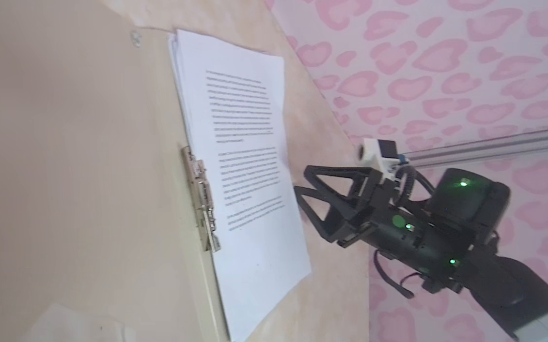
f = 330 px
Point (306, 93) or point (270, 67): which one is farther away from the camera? Point (306, 93)
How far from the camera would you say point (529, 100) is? About 0.760 m
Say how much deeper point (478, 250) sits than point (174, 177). About 0.136 m
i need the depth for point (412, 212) About 0.466 m
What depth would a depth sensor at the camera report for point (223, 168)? About 0.362 m
